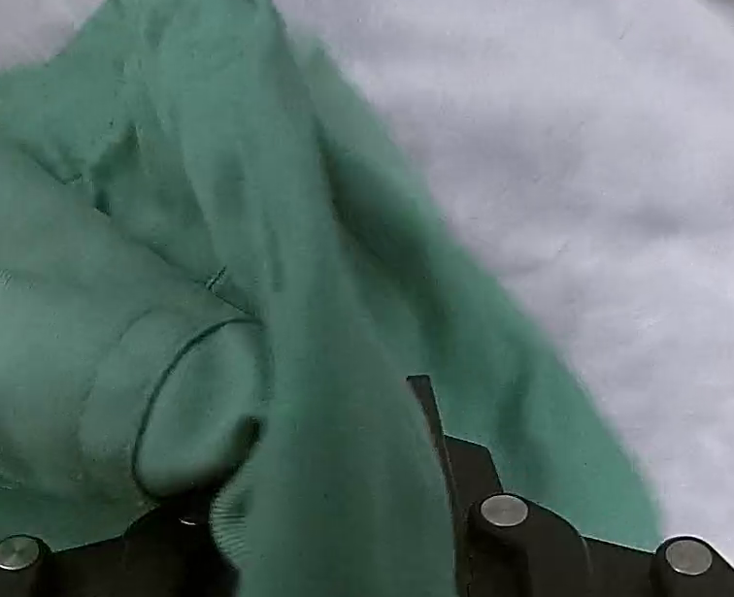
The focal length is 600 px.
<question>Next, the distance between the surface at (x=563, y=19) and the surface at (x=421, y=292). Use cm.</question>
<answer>16.6 centimeters.</answer>
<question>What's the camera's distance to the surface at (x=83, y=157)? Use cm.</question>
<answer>15.7 centimeters.</answer>
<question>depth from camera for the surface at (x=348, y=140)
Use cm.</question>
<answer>19.7 centimeters.</answer>
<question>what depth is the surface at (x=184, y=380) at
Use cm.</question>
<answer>8.7 centimeters.</answer>
